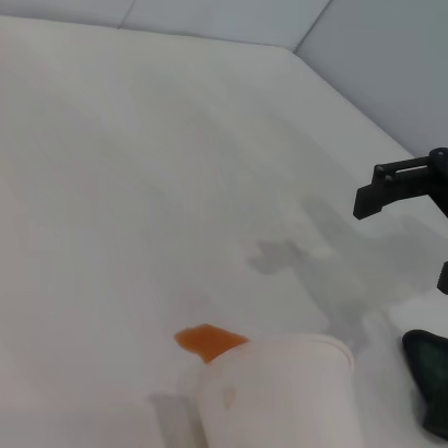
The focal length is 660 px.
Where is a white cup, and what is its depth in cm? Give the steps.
Position in the image: (278, 392)
Opposite edges: (198, 391), (352, 391)
Apparent size = 352 - 198 = 154 px
Physical size ≈ 6.4 cm
Depth = focal length * physical size / apparent size = 660 * 6.4 / 154 = 27.4 cm
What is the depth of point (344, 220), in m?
0.584
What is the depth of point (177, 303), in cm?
36.3
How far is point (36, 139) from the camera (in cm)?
40.4
